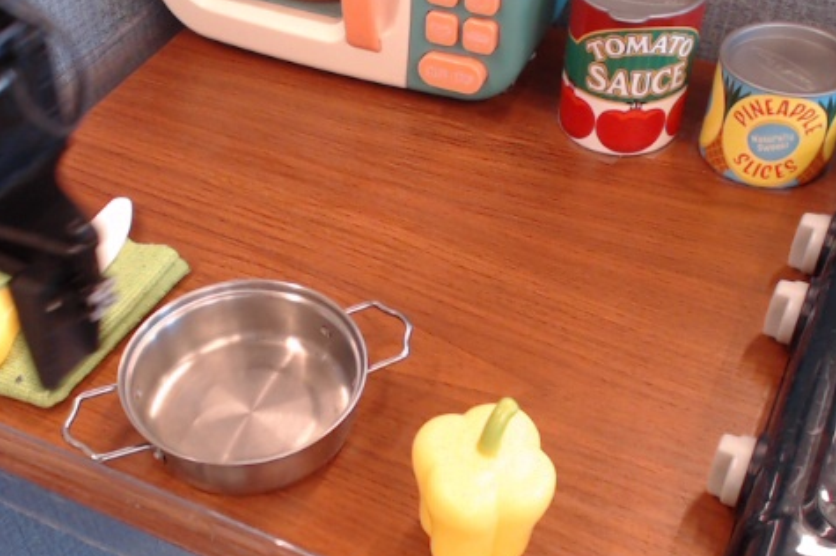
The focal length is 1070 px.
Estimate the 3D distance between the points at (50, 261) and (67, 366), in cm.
4.8
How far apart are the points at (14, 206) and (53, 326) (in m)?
0.037
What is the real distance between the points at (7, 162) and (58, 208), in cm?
2.4
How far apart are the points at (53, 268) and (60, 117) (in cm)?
5.1
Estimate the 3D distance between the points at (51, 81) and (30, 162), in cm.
2.5
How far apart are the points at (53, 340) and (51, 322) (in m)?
0.008
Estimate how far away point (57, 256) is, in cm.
30.8
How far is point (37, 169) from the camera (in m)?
0.320
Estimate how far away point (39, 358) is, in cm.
33.3
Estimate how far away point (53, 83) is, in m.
0.320
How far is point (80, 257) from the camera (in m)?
0.307
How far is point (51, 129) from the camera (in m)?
0.326
